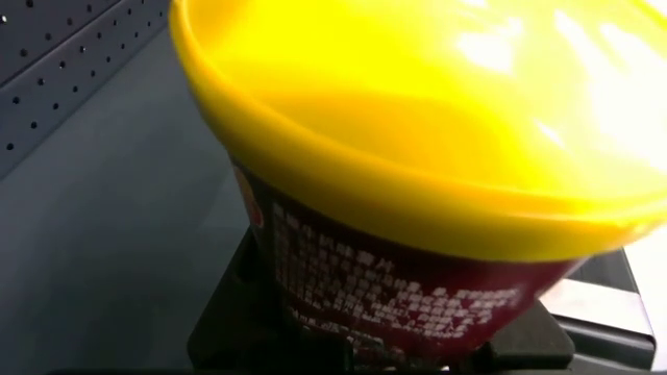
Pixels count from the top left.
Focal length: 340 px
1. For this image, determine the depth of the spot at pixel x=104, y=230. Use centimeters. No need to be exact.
Somewhere near 23 centimeters.
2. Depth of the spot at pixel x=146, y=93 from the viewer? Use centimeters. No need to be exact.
33 centimeters, roughly.
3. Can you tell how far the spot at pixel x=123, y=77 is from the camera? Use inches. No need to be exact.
13 inches.
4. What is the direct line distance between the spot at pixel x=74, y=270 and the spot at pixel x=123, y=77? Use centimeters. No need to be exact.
That's roughly 21 centimeters.
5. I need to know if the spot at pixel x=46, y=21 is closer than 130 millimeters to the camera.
no
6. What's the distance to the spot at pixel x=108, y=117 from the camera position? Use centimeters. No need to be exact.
Close to 30 centimeters.
